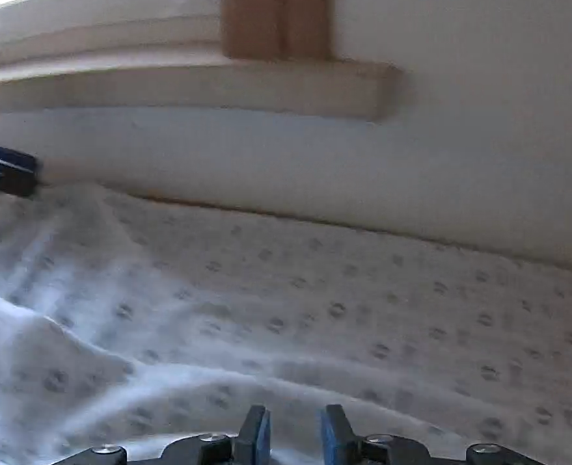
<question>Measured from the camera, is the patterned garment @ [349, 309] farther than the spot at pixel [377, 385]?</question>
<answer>yes</answer>
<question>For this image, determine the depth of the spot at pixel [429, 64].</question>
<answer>30.1 centimeters</answer>
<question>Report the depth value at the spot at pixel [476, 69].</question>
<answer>29.1 centimeters</answer>
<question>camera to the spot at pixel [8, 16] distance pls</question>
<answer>48.8 centimeters</answer>
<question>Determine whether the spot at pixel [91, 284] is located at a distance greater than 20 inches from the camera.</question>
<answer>no</answer>
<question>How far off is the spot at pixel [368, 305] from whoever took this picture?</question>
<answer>26.6 centimeters</answer>
